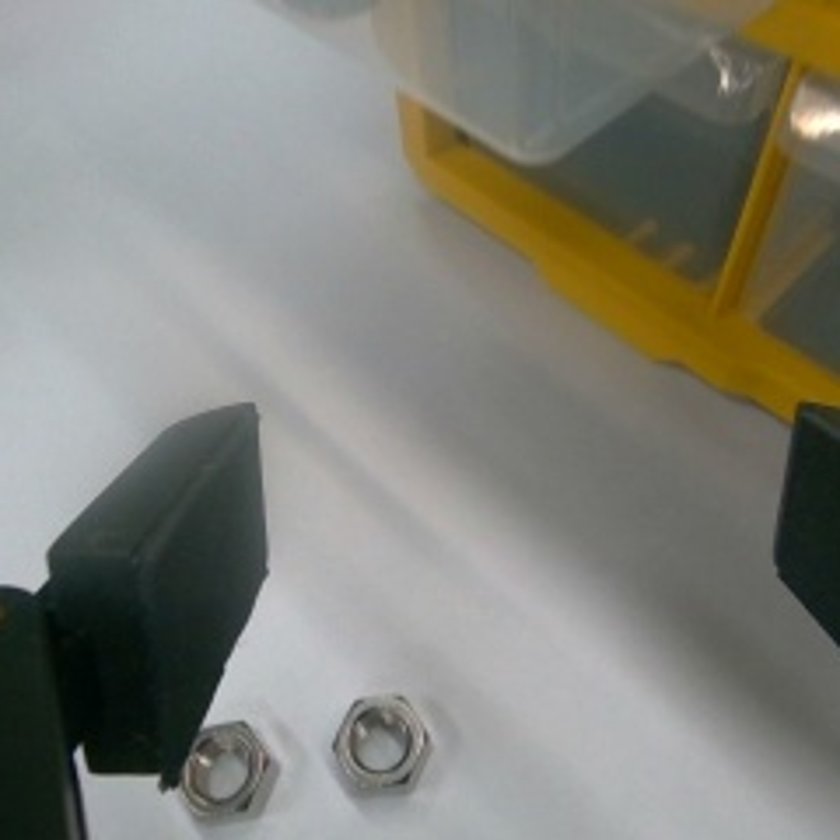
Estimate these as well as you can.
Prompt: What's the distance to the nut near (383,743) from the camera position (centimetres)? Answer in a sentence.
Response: Seen from the camera, the nut near (383,743) lies at a depth of 19.1 cm.

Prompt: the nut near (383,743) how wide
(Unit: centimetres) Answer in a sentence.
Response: For the nut near (383,743), the width is 2.3 cm.

